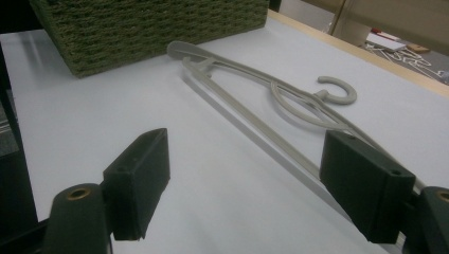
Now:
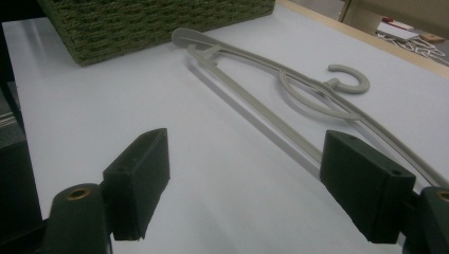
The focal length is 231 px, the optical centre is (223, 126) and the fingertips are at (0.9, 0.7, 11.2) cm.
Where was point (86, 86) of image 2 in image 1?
[83, 97]
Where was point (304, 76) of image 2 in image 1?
[294, 88]
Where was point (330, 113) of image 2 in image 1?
[320, 124]
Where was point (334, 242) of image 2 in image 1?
[323, 248]
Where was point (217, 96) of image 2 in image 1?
[211, 107]
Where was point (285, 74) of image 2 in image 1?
[276, 86]
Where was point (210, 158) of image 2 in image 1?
[204, 166]
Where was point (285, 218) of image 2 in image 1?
[278, 224]
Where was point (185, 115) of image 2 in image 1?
[180, 126]
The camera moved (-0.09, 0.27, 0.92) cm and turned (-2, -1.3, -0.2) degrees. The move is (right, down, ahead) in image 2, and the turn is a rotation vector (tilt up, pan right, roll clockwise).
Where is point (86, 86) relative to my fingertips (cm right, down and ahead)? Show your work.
Same point in image 1: (83, 97)
Lens distortion: small
Without the rotation = (83, 97) rotated by (2, 1.3, 0.2) degrees = (90, 89)
Parallax in x = 90 - 86 = 4 px, too small to triangulate
Estimated depth ≈ 28.6 cm
Right of the camera ≈ -17.2 cm
Down from the camera ≈ -5.1 cm
From the fingertips = (right, down, depth) - fingertips = (-17.2, -5.1, 28.6) - (0.9, 0.7, 11.2) = (-18.1, -5.8, 17.4) cm
Between the fingers? no
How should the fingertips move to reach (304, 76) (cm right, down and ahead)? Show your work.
Same point in image 1: (294, 88)
Lens distortion: small
Without the rotation = (294, 88) rotated by (2, 1.3, 0.2) degrees = (300, 80)
Parallax in x = 300 - 304 = -4 px, too small to triangulate
Estimated depth ≈ 29.8 cm
Right of the camera = (x - centre x) * depth / focal length = (304 - 223) * 29.8 / 231 = 10.4 cm
Down from the camera = (y - centre y) * depth / focal length = (76 - 126) * 29.8 / 231 = -6.5 cm
From the fingertips = (right, down, depth) - fingertips = (10.4, -6.5, 29.8) - (0.9, 0.7, 11.2) = (9.5, -7.2, 18.6) cm
Between the fingers? no
